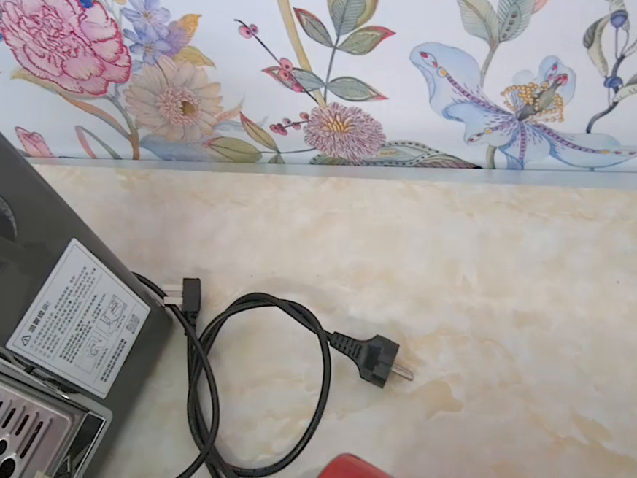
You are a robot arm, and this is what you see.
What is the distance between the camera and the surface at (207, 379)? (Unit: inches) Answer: about 17.7 in
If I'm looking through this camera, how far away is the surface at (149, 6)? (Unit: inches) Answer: about 18.2 in
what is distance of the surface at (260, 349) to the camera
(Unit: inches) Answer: about 17.9 in
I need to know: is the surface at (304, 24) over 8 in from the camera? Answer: yep
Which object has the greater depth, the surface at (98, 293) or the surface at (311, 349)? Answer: the surface at (311, 349)
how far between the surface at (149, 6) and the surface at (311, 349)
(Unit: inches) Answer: about 13.1 in
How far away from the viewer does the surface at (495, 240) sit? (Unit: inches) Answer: about 18.4 in
